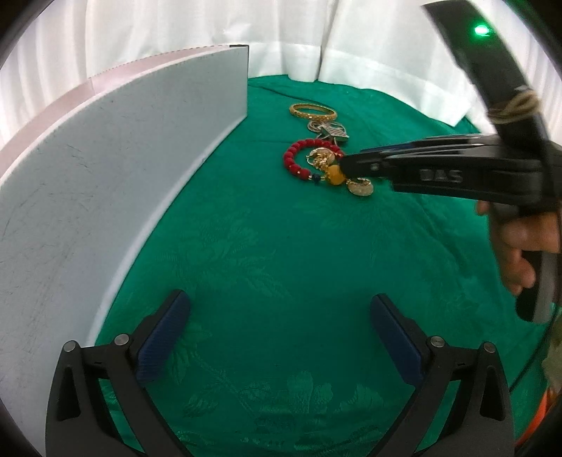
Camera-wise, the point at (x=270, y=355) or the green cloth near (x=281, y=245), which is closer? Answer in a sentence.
Out of the point at (x=270, y=355) and the green cloth near (x=281, y=245), closest to the camera is the point at (x=270, y=355).

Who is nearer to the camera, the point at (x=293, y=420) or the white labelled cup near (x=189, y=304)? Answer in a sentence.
This image doesn't seem to have a white labelled cup in it.

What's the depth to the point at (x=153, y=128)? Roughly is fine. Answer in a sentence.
The distance between the lens and the point at (x=153, y=128) is 110 millimeters.

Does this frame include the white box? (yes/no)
yes

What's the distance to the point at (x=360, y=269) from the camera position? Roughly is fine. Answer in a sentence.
The camera's distance to the point at (x=360, y=269) comes out to 132 millimeters.

